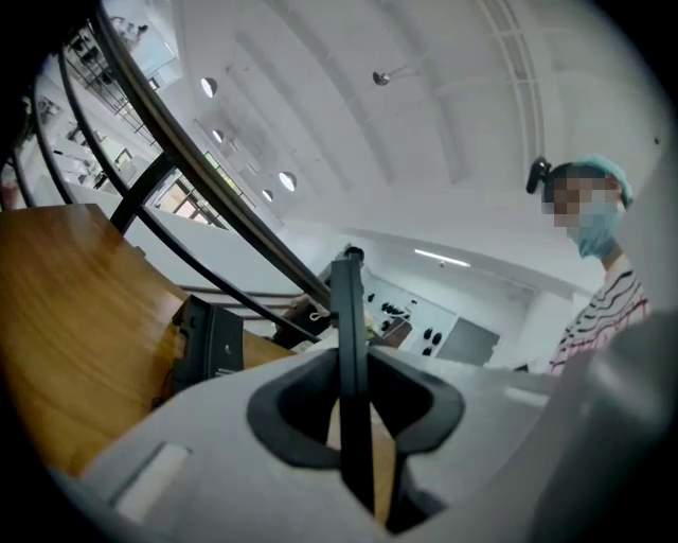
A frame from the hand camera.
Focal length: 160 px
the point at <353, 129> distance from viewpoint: 2.843 m.
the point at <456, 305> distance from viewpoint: 3.081 m.
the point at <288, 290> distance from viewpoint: 2.408 m.
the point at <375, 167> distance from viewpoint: 3.405 m.
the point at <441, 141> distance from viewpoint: 1.899 m.
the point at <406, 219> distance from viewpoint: 2.360 m.
